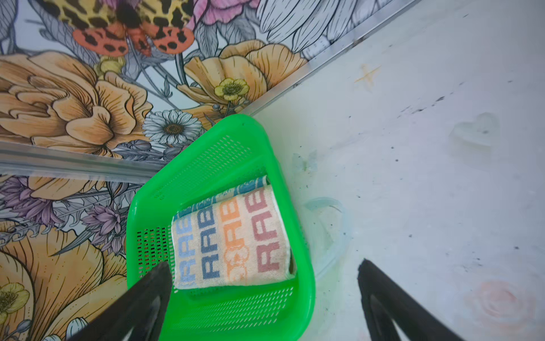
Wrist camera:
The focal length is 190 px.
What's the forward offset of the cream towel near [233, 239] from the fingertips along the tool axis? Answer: Around 17.1 centimetres.
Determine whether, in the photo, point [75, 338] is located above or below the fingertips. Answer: Below.
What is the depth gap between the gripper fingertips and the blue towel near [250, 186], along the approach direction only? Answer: Around 21.2 centimetres.
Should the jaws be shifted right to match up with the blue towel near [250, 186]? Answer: No.
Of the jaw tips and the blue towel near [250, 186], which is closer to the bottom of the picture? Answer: The jaw tips.
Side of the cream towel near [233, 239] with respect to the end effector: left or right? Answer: Left.
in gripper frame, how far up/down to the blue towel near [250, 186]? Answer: Down 8.8 centimetres.
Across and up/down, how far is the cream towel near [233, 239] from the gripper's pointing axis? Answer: Left 5.1 centimetres and down 15.8 centimetres.
